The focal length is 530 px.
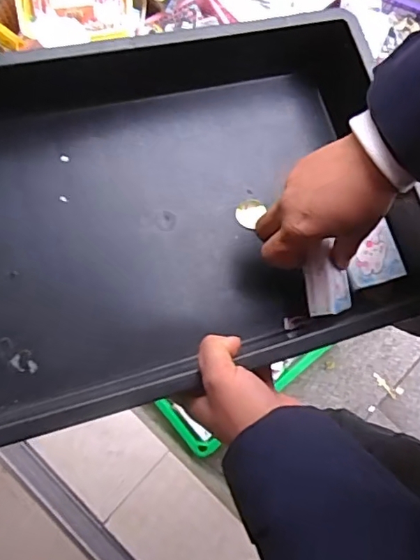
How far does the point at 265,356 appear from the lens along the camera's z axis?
1.324 feet

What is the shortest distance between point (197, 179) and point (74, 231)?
0.124 meters

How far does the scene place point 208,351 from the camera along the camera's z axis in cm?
38.2

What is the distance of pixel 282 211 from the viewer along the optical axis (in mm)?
410

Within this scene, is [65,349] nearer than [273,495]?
No

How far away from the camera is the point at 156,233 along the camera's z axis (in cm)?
47.8

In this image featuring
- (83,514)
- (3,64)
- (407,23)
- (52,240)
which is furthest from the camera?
(407,23)

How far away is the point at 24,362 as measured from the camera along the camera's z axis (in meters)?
0.438

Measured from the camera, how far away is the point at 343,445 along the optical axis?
0.358 meters

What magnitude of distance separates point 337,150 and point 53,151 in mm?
255

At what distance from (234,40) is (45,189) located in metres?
0.216

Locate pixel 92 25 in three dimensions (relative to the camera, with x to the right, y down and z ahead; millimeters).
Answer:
(-239, -519, 1044)

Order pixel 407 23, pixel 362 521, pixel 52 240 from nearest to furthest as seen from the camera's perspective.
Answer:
pixel 362 521
pixel 52 240
pixel 407 23

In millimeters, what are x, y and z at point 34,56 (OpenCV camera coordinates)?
(-141, -181, 414)

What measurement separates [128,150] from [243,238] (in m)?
0.136

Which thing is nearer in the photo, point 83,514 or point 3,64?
point 3,64

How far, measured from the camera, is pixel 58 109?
1.596 ft

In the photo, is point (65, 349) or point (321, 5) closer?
point (65, 349)

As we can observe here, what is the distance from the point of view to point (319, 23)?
0.479 meters

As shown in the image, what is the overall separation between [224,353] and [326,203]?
0.130 meters

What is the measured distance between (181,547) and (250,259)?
0.645 meters

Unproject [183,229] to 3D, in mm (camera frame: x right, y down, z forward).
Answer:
(-25, -48, 485)

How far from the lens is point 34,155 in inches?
18.73
